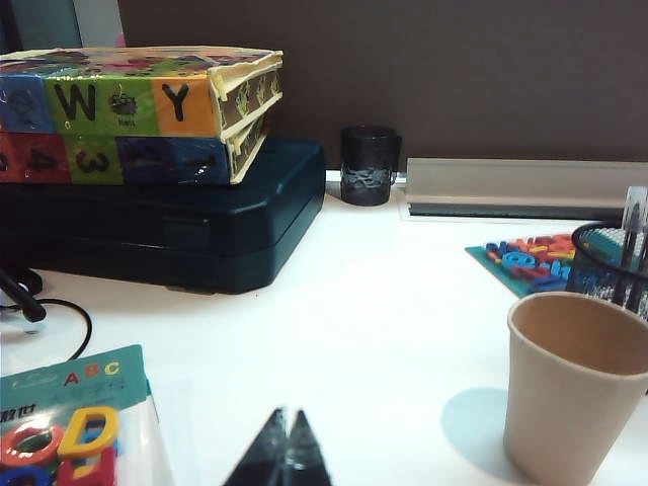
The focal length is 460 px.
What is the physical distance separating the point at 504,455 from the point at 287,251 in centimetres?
28.6

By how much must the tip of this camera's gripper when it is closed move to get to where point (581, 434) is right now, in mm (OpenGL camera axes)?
(138, -61, -144)

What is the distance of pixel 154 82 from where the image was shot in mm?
396

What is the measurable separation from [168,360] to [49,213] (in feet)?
0.687

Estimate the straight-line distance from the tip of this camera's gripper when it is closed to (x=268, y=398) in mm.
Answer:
244

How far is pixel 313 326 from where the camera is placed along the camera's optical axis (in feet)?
1.317

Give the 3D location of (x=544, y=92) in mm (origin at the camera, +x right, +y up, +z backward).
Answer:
(301, 216, -657)

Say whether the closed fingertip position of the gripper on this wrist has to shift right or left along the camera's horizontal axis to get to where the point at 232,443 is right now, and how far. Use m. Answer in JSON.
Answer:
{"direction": "left", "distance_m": 0.054}

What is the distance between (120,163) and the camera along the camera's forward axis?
1.447 feet

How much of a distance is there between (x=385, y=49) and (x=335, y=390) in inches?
19.33

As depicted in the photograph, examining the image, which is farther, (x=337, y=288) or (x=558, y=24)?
(x=558, y=24)

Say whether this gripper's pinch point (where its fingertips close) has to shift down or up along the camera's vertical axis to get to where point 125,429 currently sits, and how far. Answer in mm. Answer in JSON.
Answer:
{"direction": "down", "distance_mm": 68}

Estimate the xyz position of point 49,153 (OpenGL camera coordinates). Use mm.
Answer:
(-270, 87, -440)

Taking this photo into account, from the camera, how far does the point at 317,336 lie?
15.28 inches

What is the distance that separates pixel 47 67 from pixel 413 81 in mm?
451

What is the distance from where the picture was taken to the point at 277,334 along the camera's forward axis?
0.391m

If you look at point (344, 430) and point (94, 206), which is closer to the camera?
point (344, 430)

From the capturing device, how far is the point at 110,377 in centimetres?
29.8

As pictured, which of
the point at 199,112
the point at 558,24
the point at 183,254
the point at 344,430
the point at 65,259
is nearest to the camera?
the point at 344,430

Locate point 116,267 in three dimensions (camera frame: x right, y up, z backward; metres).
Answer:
(-0.215, -0.023, -0.460)

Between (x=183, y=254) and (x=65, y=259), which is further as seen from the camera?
(x=65, y=259)

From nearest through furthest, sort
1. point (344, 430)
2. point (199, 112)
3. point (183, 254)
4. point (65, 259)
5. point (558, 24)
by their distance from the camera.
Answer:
point (344, 430) → point (199, 112) → point (183, 254) → point (65, 259) → point (558, 24)

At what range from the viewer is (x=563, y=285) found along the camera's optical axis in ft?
1.460

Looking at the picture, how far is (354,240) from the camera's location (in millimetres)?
557

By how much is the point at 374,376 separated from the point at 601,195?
0.526 metres

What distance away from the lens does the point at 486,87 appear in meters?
0.657

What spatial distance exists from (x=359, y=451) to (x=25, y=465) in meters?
0.181
